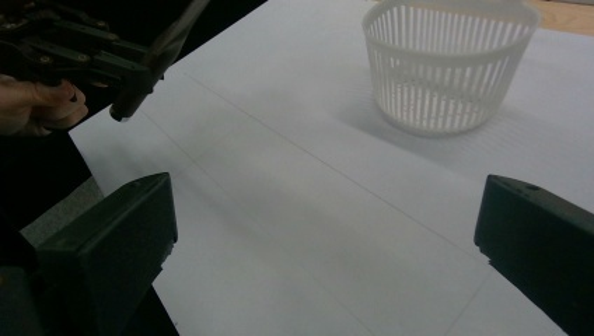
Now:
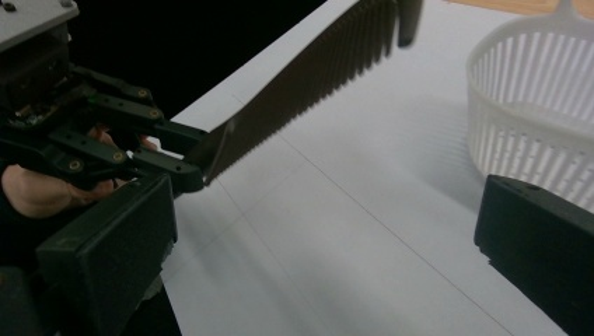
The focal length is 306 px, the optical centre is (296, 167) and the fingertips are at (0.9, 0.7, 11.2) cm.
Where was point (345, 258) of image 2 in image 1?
[282, 181]
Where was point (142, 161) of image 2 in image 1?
[102, 62]
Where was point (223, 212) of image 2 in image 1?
[175, 161]
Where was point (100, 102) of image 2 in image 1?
[64, 25]
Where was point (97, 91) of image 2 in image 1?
[61, 18]
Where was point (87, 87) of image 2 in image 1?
[53, 13]
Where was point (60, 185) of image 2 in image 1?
[25, 90]
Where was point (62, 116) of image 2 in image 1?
[31, 30]
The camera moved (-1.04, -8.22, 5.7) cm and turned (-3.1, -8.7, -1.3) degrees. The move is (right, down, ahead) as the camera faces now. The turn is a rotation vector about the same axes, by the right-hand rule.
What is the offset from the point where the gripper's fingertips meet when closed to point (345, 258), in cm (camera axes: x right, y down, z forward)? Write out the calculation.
Match in image 1: (282, 181)
Lens distortion: small
Corrected for the turn = (282, 181) rotated by (3.1, 8.7, 1.3) degrees = (328, 165)
Parallax in y = 165 - 258 = -93 px
Pixels from centre = 165 - 167 = -2 px
Depth = (focal length · move down - pixels from centre · move ahead) / parallax = (306 · (-8.22) - (-2) · 5.7) / (-93) = (-2515.32 - (-11.4)) / (-93) = -2503.92 / (-93) = 26.9 cm
Right of the camera = (x - centre x) · depth / focal length = (345 - 296) · 26.9 / 306 = 4.3 cm
Down from the camera = (y - centre y) · depth / focal length = (258 - 167) · 26.9 / 306 = 8.0 cm
Offset = (right, down, depth) - fingertips = (4.3, 8.0, 26.9) - (0.9, 0.7, 11.2) = (3.4, 7.3, 15.7) cm
Is that point where the fingertips would close? no
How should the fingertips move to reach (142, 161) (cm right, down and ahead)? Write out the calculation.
Match in image 1: (102, 62)
Lens distortion: small
Corrected for the turn = (102, 62) rotated by (3.1, 8.7, 1.3) degrees = (161, 49)
Parallax in y = 49 - 161 = -112 px
Pixels from centre = 49 - 167 = -118 px
Depth = (focal length · move down - pixels from centre · move ahead) / parallax = (306 · (-8.22) - (-118) · 5.7) / (-112) = (-2515.32 - (-672.6)) / (-112) = -1842.72 / (-112) = 16.5 cm
Right of the camera = (x - centre x) · depth / focal length = (142 - 296) · 16.5 / 306 = -8.3 cm
Down from the camera = (y - centre y) · depth / focal length = (161 - 167) · 16.5 / 306 = -0.3 cm
Offset = (right, down, depth) - fingertips = (-8.3, -0.3, 16.5) - (0.9, 0.7, 11.2) = (-9.2, -1.0, 5.3) cm
Is that point where the fingertips would close? no
